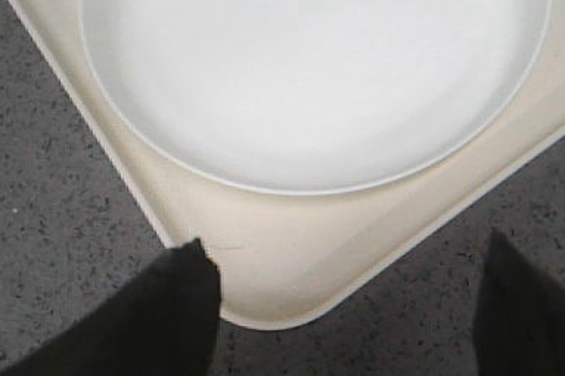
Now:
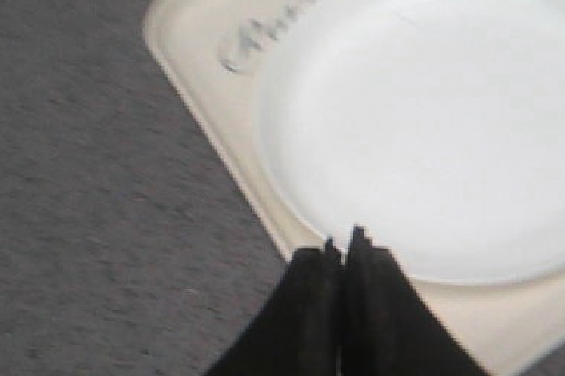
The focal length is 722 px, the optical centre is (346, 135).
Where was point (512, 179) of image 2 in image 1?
[374, 66]
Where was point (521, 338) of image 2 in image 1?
[377, 243]
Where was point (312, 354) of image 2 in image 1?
on the gripper
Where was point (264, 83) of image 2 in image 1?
out of view
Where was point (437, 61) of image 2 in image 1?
out of view
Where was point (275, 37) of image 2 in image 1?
out of view
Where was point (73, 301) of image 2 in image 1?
out of view
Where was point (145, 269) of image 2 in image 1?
out of view
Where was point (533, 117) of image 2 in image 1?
out of view
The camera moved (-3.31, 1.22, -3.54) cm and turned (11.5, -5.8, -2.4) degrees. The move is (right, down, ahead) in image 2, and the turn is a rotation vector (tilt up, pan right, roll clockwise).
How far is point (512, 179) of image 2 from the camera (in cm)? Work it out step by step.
Match in image 1: (374, 66)
Lens distortion: small
Without the rotation = (374, 66) rotated by (-11.5, 5.8, 2.4) degrees = (448, 214)
Shift in x = 448 − 512 = -64 px
Pixels from centre = 448 − 346 = 102 px
Depth = (focal length × move right − pixels from centre × move ahead) / shift = (722 × (-3.31) − 102 × (-3.54)) / (-64) = (-2389.82 − (-361.08)) / (-64) = -2028.74 / (-64) = 31.7 cm
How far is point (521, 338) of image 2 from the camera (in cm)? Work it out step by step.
Match in image 1: (377, 243)
Lens distortion: small
Without the rotation = (377, 243) rotated by (-11.5, 5.8, 2.4) degrees = (447, 403)
Shift in x = 447 − 521 = -74 px
Pixels from centre = 447 − 346 = 101 px
Depth = (focal length × move right − pixels from centre × move ahead) / shift = (722 × (-3.31) − 101 × (-3.54)) / (-74) = (-2389.82 − (-357.54)) / (-74) = -2032.28 / (-74) = 27.5 cm
